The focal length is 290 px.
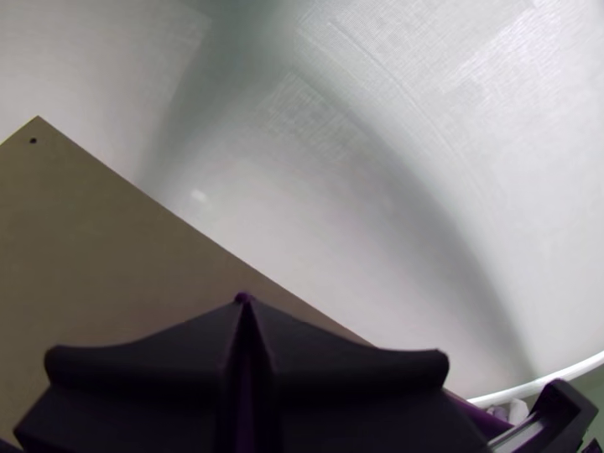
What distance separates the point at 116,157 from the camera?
281 mm

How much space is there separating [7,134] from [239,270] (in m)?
0.431

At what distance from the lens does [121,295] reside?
173 mm

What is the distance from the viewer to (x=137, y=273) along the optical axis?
19.0cm

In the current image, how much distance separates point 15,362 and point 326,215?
30.6 centimetres

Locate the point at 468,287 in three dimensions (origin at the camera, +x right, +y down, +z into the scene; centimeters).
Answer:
(23.7, 8.1, 35.1)

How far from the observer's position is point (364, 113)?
0.715 ft

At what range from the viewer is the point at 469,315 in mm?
398

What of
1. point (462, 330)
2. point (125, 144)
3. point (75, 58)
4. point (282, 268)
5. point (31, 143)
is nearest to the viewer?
point (31, 143)

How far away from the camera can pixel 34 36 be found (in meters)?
0.154

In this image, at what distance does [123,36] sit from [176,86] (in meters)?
0.072

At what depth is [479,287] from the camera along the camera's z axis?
34.7cm

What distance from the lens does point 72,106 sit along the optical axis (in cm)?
22.8

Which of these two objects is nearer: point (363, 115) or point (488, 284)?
point (363, 115)

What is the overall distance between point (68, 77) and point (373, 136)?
31.4 cm

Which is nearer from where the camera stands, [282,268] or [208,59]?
[208,59]

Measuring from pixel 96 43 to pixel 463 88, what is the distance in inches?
12.59

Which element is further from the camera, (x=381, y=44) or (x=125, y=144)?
(x=125, y=144)

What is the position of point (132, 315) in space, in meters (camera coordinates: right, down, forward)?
(-0.118, 0.064, 0.172)

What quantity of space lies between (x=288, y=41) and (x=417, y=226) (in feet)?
0.718

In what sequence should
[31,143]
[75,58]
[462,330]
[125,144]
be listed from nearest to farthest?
1. [31,143]
2. [75,58]
3. [125,144]
4. [462,330]

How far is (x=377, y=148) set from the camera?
0.239 metres

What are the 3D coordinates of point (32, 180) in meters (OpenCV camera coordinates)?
(-0.209, -0.039, 0.152)
